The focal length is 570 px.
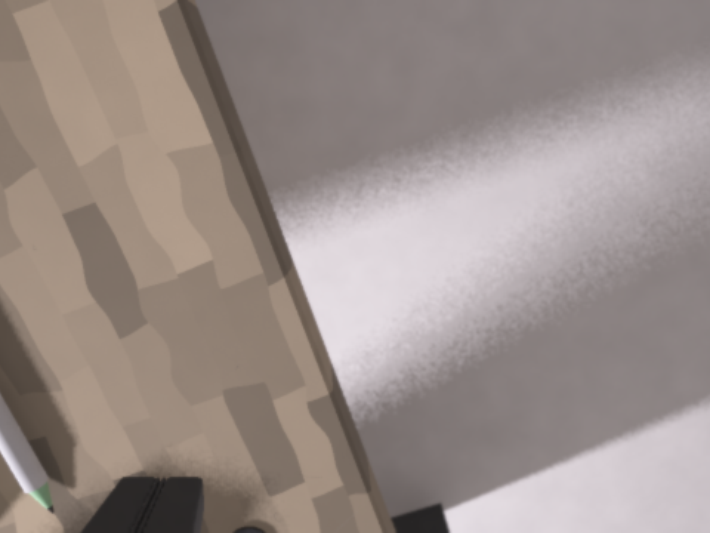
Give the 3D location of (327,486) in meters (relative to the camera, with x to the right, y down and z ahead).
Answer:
(-0.013, 0.099, 0.256)

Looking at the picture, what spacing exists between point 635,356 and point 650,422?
0.435 ft

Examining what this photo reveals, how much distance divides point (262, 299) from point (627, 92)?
783 millimetres

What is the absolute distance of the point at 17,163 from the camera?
0.208m

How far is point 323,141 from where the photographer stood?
0.823 m

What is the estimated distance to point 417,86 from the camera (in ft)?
2.656

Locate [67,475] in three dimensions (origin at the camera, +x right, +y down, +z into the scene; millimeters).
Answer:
(-128, 93, 247)

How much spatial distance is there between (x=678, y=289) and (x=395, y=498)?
583 mm

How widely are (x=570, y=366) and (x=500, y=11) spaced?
56.2 centimetres

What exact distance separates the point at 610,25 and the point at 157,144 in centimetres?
78.5

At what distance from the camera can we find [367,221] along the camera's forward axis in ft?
2.824

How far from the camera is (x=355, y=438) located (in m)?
0.265

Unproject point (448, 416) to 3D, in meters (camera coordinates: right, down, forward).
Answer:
(0.158, 0.253, 0.965)

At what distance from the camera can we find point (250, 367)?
237mm

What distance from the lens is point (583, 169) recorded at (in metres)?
0.858

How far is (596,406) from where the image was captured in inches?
38.39

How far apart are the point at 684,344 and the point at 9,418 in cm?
99.3

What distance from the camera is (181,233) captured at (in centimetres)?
21.9
